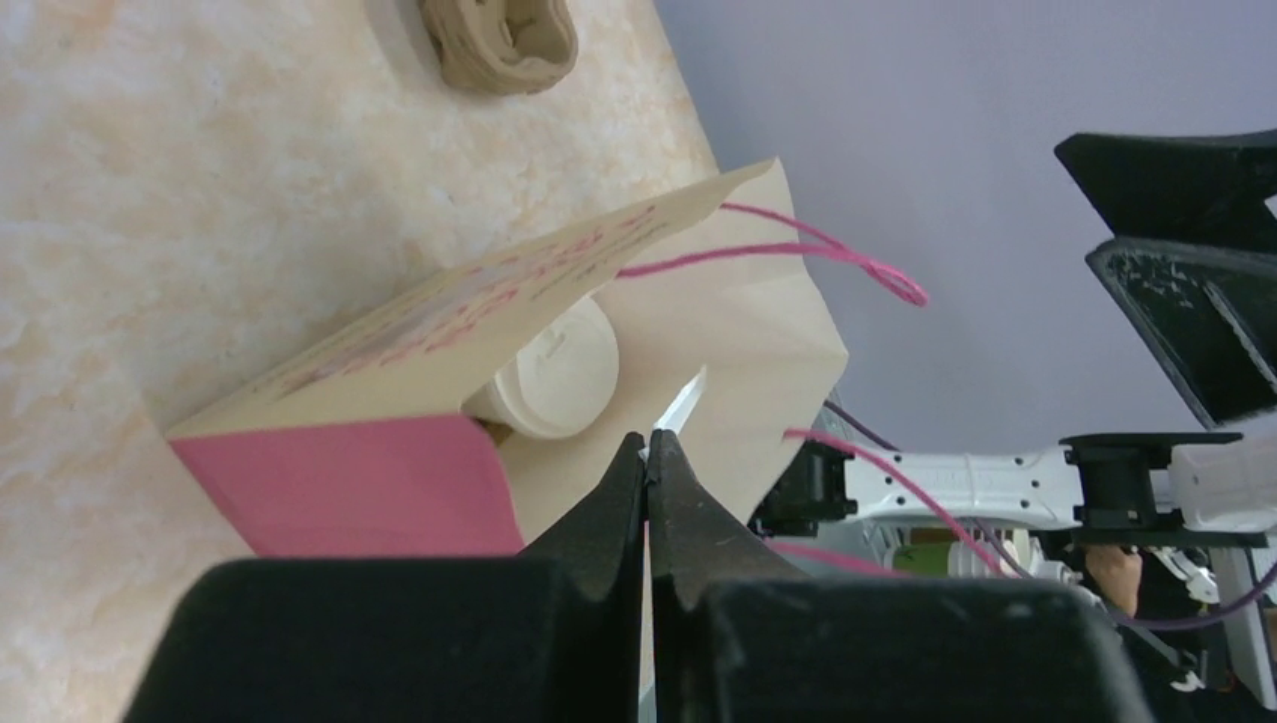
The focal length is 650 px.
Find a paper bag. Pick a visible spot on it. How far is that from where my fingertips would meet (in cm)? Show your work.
Where the fingertips would meet: at (649, 446), depth ≈ 14.9 cm
Paper bag: at (339, 460), depth ≈ 22.0 cm
Forward = object depth - fingertip depth = 22.0 - 14.9 = 7.1 cm
Right of the fingertips ≈ -10.5 cm
Down from the fingertips ≈ 1.4 cm
Distance = √(forward² + right² + down²) = √(7.1² + (-10.5)² + 1.4²) = 12.8 cm
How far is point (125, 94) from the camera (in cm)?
34.6
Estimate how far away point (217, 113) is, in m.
0.379
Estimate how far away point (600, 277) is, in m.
0.214
